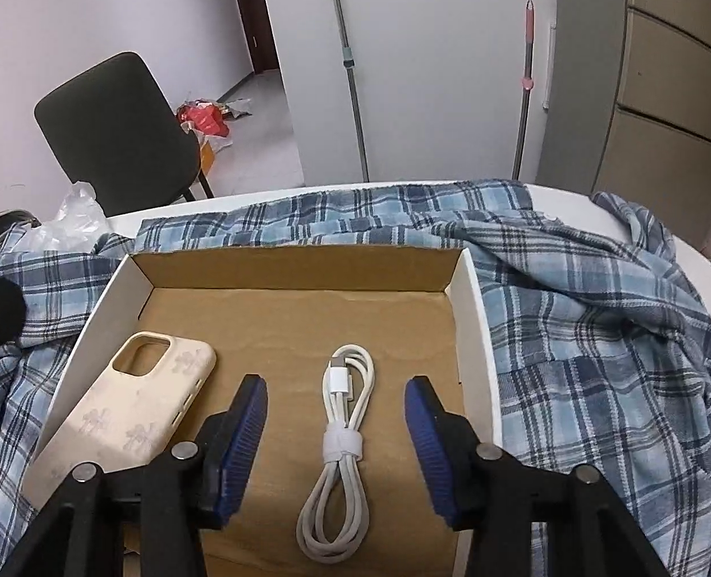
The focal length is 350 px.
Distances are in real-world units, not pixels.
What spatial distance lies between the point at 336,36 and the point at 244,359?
3.732 ft

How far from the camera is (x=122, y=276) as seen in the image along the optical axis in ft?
0.713

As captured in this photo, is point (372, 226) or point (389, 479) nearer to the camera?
point (389, 479)

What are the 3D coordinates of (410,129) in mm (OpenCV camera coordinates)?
(205, -574, 1175)

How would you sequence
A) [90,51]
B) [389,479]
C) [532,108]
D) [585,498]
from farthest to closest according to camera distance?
[90,51], [532,108], [389,479], [585,498]

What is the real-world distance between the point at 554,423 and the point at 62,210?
1.607 ft

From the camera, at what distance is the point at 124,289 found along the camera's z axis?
21.9 centimetres

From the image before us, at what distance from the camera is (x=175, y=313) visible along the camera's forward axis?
0.234 metres

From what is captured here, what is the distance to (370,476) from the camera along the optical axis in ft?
0.521

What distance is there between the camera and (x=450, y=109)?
1.089 m

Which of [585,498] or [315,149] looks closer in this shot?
[585,498]

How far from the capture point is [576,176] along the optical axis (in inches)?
34.05

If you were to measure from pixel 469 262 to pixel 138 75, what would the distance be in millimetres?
955

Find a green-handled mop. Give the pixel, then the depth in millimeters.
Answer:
(342,43), 947 millimeters

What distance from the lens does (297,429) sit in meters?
0.178

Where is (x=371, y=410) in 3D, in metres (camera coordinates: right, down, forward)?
(0.009, 0.066, 0.183)

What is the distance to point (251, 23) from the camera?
2.904 meters

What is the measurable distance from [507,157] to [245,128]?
6.272 feet
